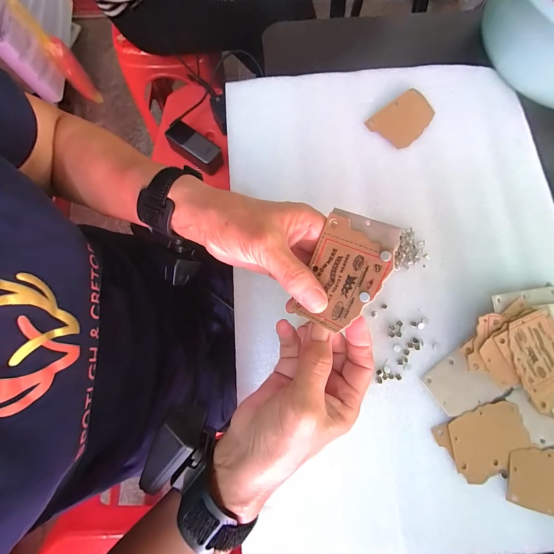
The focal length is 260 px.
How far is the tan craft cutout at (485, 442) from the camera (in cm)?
24.1
